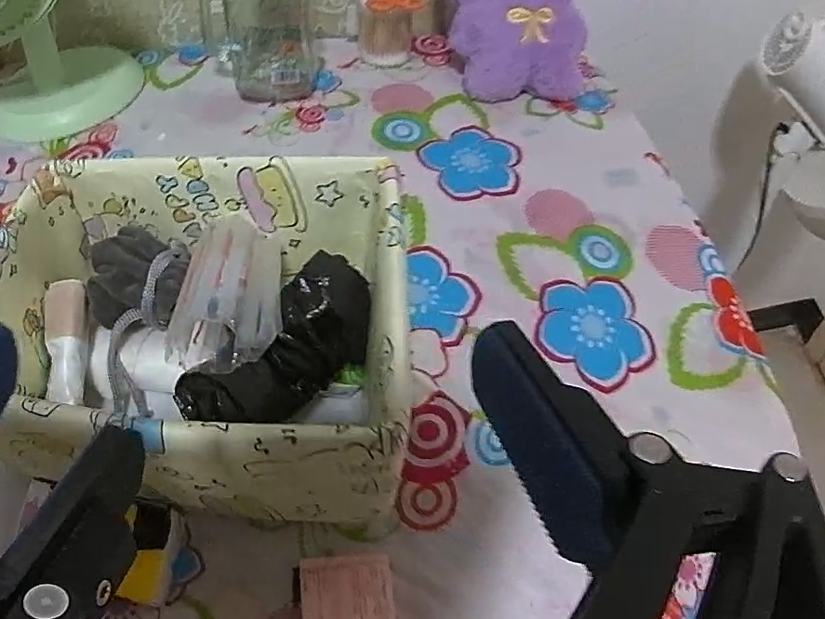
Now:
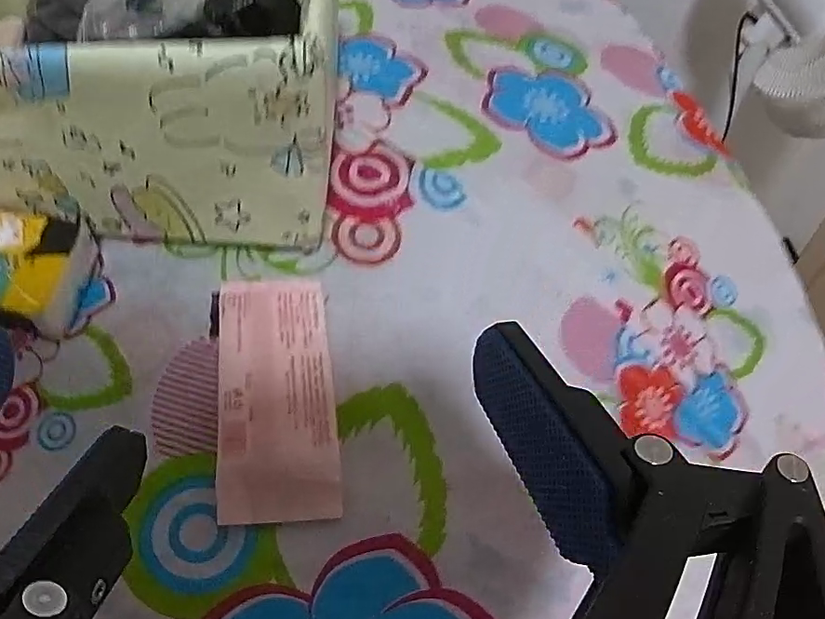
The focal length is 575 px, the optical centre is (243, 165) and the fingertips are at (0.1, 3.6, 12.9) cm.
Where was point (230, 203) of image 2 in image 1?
[309, 503]
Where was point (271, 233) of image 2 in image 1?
[343, 517]
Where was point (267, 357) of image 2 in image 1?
out of view
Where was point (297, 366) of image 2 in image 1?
out of view
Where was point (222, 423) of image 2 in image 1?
out of view
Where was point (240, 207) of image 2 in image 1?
[318, 505]
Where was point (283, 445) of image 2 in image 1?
out of view
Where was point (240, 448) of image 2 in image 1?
out of view
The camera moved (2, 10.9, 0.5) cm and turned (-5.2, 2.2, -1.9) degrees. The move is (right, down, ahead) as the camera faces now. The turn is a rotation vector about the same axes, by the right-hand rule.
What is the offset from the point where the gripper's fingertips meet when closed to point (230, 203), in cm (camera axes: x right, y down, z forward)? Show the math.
Match in image 1: (309, 503)
Lens distortion: too large to triangulate
Depth by eye ~ 21.6 cm
Right of the camera = (x - centre x) * depth / focal length = (230 - 243) * 21.6 / 575 = -0.5 cm
Down from the camera = (y - centre y) * depth / focal length = (203 - 165) * 21.6 / 575 = 1.4 cm
Offset = (right, down, depth) - fingertips = (-0.5, 1.4, 21.6) - (0.1, 3.6, 12.9) = (-0.6, -2.2, 8.7) cm
Between the fingers? no
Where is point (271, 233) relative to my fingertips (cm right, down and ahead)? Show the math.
Match in image 1: (343, 517)
Lens distortion: too large to triangulate
Depth by eye ~ 22.5 cm
Right of the camera = (x - centre x) * depth / focal length = (271 - 243) * 22.5 / 575 = 1.1 cm
Down from the camera = (y - centre y) * depth / focal length = (233 - 165) * 22.5 / 575 = 2.7 cm
Offset = (right, down, depth) - fingertips = (1.1, 2.7, 22.5) - (0.1, 3.6, 12.9) = (1.0, -0.9, 9.6) cm
Between the fingers? no
